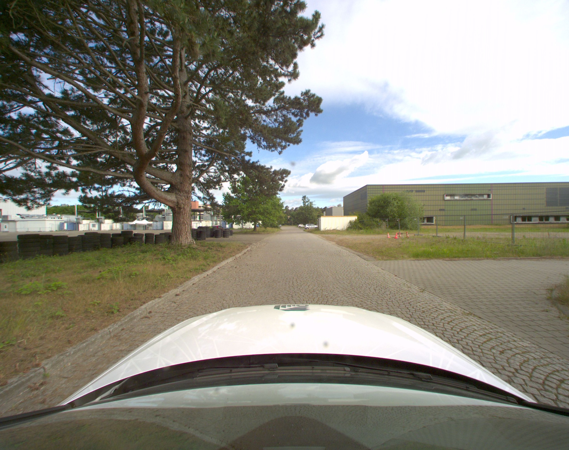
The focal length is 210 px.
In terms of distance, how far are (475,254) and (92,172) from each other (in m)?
15.7

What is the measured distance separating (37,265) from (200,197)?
12238mm

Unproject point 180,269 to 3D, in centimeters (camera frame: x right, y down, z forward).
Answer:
(-330, 138, 651)

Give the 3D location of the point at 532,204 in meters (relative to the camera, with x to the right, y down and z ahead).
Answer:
(56.44, -4.47, 49.34)

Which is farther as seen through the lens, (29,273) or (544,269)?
(544,269)

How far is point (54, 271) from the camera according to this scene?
5.78m

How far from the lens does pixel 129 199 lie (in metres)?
11.9

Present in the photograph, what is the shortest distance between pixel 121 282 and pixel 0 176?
8199 millimetres

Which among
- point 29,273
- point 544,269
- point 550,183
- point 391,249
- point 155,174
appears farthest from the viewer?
point 550,183

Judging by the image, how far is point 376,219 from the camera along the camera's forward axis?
3342 centimetres

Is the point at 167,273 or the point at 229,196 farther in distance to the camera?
the point at 229,196

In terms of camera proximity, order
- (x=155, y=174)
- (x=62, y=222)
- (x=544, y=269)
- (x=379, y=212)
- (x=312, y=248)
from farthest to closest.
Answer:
(x=62, y=222) → (x=379, y=212) → (x=312, y=248) → (x=155, y=174) → (x=544, y=269)

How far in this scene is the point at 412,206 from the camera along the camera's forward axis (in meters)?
34.7

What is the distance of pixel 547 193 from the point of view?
49389mm

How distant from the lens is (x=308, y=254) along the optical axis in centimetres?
1081

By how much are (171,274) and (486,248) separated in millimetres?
14445

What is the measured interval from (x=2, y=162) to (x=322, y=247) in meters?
13.3

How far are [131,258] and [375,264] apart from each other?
8454mm

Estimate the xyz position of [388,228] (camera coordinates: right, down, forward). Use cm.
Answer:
(1424, 73, 3018)

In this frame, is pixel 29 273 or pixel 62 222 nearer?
pixel 29 273

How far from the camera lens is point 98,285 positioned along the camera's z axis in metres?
4.55

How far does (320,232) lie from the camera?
109 ft

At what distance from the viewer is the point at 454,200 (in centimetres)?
4951
